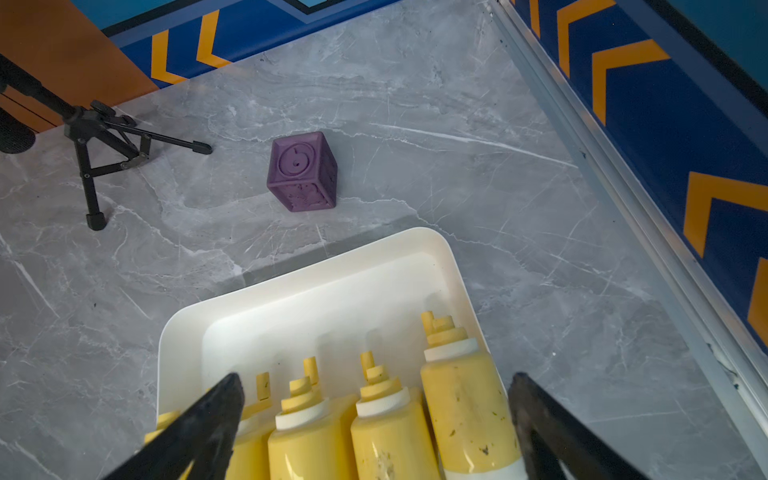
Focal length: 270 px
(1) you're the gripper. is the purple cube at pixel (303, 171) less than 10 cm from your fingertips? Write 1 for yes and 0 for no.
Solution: 0
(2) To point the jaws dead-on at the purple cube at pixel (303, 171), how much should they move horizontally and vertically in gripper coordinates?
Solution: left 7.3 cm, up 2.1 cm
